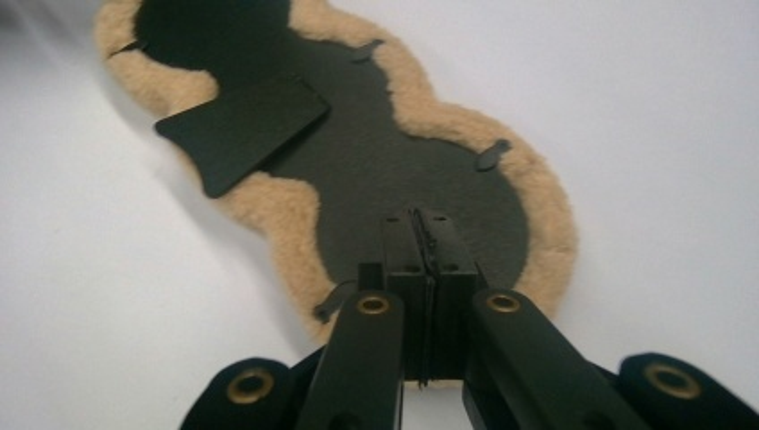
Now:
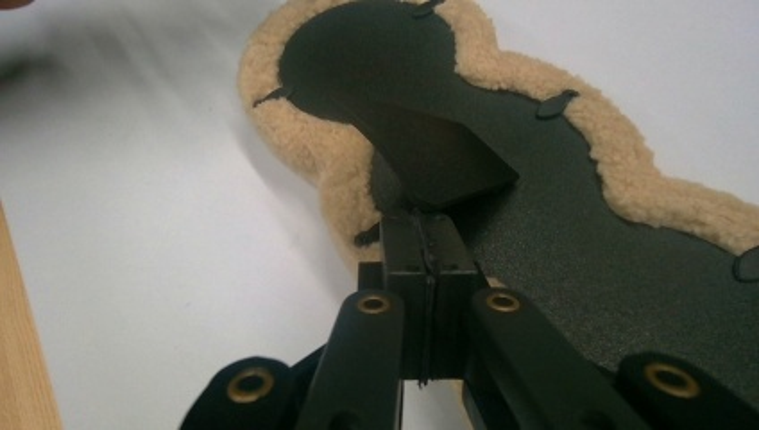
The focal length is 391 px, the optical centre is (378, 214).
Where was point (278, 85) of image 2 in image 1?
[134, 39]
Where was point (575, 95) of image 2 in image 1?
[380, 43]
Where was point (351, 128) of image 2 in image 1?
[196, 73]
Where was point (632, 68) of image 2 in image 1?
[447, 26]
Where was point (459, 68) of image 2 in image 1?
[291, 24]
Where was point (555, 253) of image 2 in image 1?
[353, 161]
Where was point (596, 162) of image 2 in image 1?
[390, 93]
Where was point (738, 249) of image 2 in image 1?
[479, 149]
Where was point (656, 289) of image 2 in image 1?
[421, 180]
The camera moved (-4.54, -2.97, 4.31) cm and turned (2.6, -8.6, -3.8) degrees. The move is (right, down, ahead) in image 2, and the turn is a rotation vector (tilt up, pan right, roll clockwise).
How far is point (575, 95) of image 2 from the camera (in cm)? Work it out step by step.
Match in image 1: (380, 43)
Lens distortion: small
With the camera's turn undone = (380, 43) rotated by (-2.6, 8.6, 3.8) degrees = (449, 64)
Parallax in x = 449 - 575 = -126 px
Pixels from centre = 449 - 378 = 71 px
Depth = (focal length · move right - pixels from centre · move ahead) / parallax = (391 · (-4.54) - 71 · 4.31) / (-126) = (-1775.14 - 306.01) / (-126) = -2081.15 / (-126) = 16.5 cm
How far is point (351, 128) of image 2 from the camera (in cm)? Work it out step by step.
Match in image 1: (196, 73)
Lens distortion: small
With the camera's turn undone = (196, 73) rotated by (-2.6, 8.6, 3.8) degrees = (274, 91)
Parallax in x = 274 - 351 = -77 px
Pixels from centre = 274 - 378 = -104 px
Depth = (focal length · move right - pixels from centre · move ahead) / parallax = (391 · (-4.54) - (-104) · 4.31) / (-77) = (-1775.14 - (-448.24)) / (-77) = -1326.9 / (-77) = 17.2 cm
